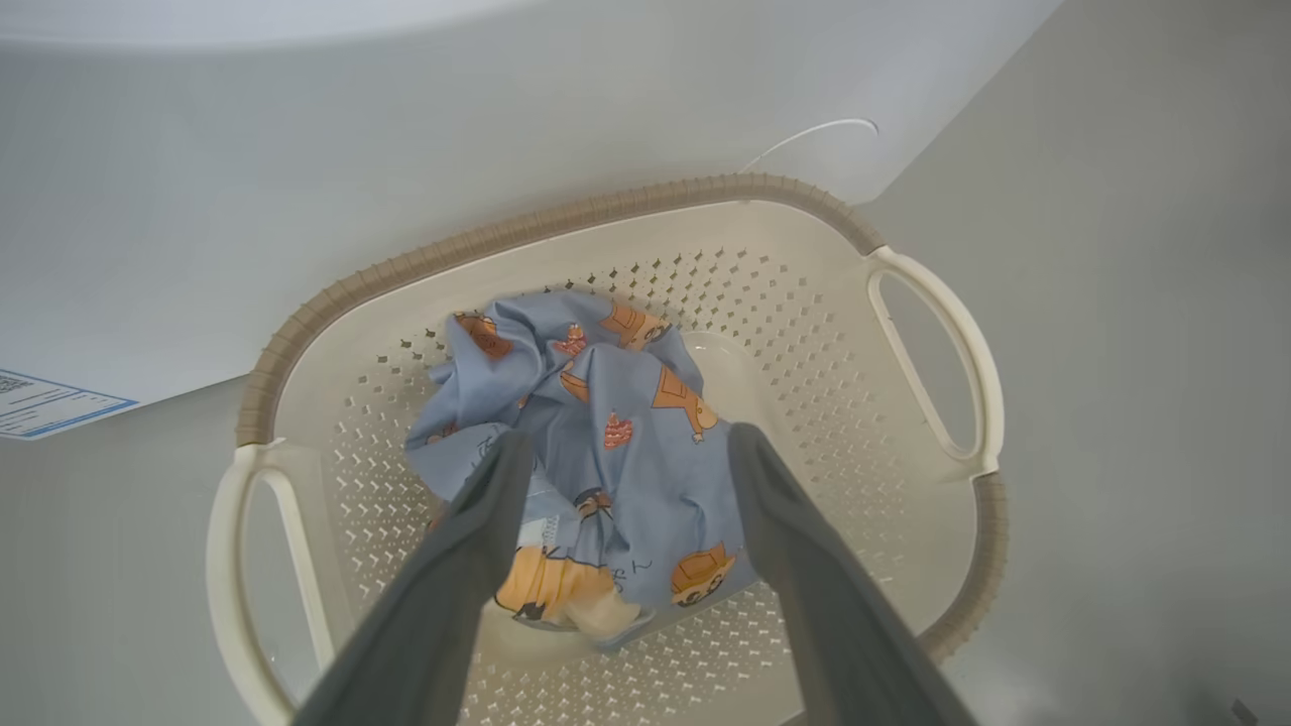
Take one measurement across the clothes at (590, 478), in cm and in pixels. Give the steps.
Real size ≈ 18.8 cm
Opposite edges: (493, 302), (671, 622)
Size in the image = sqrt((671 - 493)^2 + (622 - 302)^2) = 366 px
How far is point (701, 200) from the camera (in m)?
0.228
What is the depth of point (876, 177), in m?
0.332
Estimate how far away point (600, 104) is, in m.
0.180
